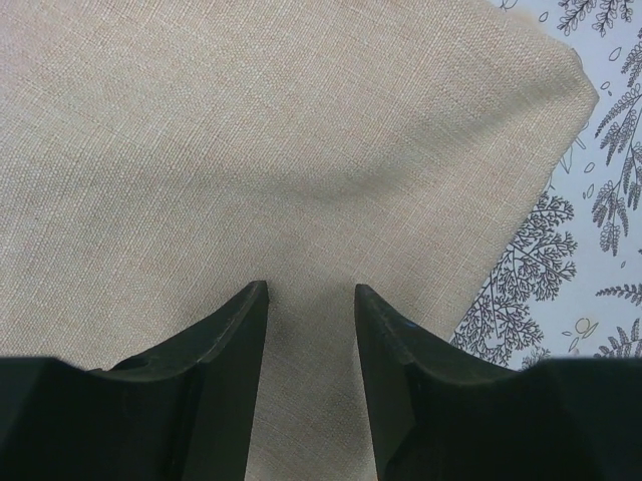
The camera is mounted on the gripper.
To grasp the cloth located at x=199, y=149, the jaws have to slide left.
From the lens, the cloth located at x=199, y=149 is about 13.5 centimetres away.
